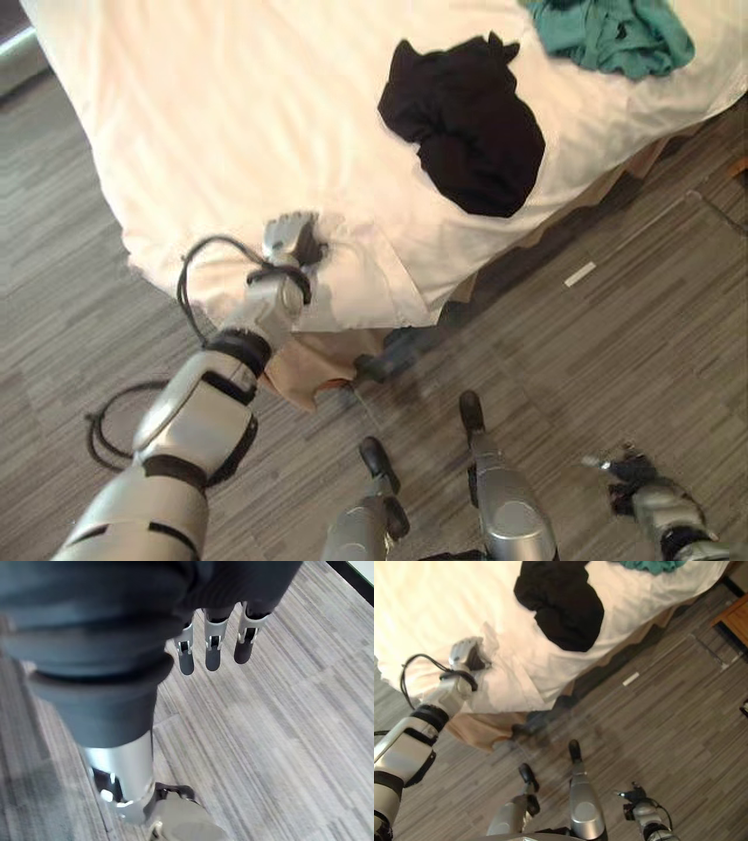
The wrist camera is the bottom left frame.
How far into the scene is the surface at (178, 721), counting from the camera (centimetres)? 48.8 centimetres
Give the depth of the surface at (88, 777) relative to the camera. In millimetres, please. 451 millimetres
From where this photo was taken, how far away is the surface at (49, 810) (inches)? 17.2 inches
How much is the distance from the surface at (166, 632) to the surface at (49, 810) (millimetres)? 548 millimetres
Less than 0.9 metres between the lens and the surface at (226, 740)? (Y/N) Y
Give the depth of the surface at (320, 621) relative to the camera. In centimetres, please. 54.6 centimetres
